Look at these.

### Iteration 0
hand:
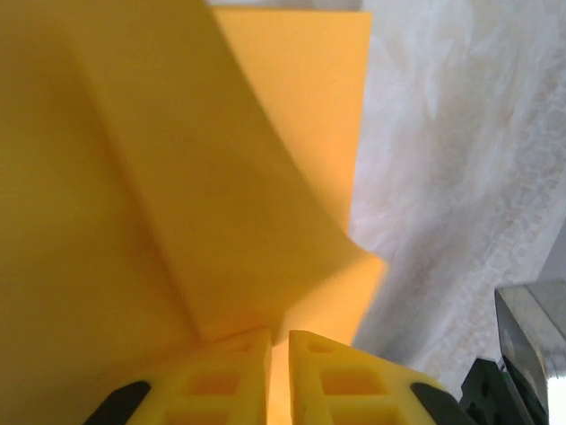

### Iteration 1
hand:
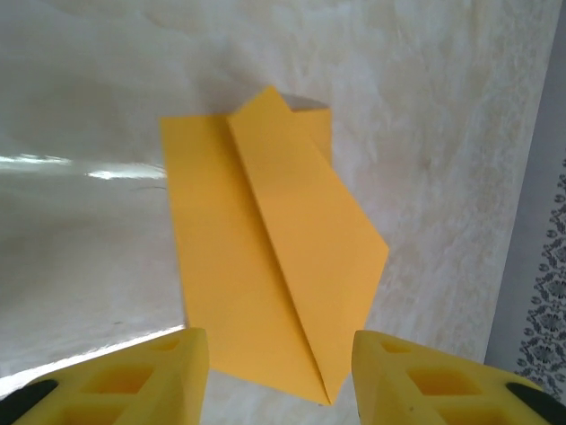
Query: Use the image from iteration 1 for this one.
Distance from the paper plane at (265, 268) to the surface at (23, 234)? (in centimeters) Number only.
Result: 9.8
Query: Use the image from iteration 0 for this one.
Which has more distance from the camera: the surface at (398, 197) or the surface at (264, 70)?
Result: surface at (398, 197)
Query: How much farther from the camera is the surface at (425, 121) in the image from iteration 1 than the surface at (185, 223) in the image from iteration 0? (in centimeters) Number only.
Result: 20.4
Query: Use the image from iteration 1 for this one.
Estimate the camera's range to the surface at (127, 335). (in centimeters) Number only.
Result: 12.3
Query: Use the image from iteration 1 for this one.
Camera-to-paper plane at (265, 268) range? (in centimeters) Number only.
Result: 16.7
